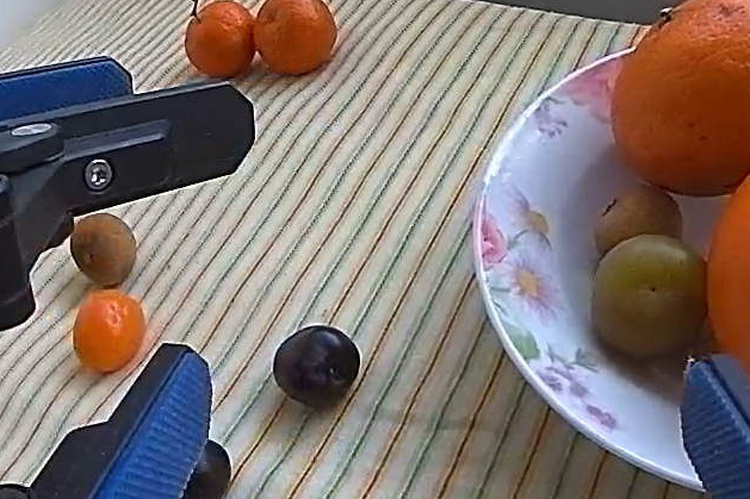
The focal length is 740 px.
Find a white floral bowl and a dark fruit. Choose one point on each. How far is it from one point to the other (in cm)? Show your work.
White floral bowl: at (557, 169), depth ≈ 23.2 cm
Dark fruit: at (318, 362), depth ≈ 19.7 cm
Difference across the image ≈ 8.9 cm
Depth difference = 23.2 − 19.7 = 3.5 cm
Distance = √(difference across the image² + depth difference²) = √(8.9² + 3.5²) = 9.6 cm
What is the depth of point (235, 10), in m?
0.336
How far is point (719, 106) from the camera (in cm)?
18.3
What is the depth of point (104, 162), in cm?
11.4
